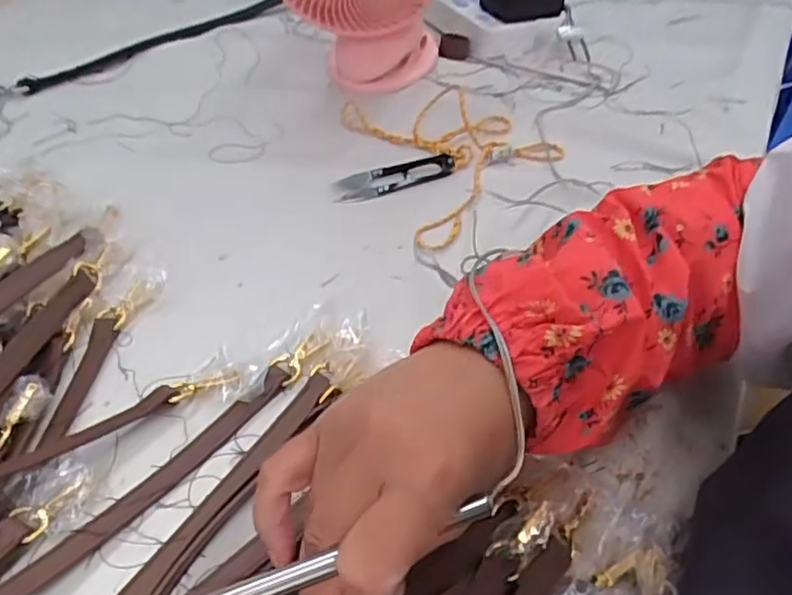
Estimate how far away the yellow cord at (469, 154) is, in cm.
55.6
